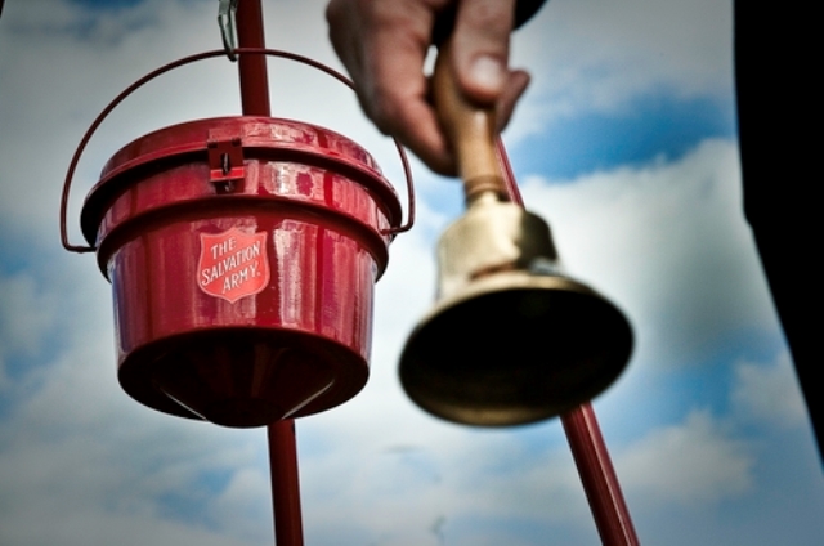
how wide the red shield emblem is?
around 6.0 centimetres
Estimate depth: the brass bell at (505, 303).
around 71.7 centimetres
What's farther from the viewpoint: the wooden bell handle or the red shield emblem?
the red shield emblem
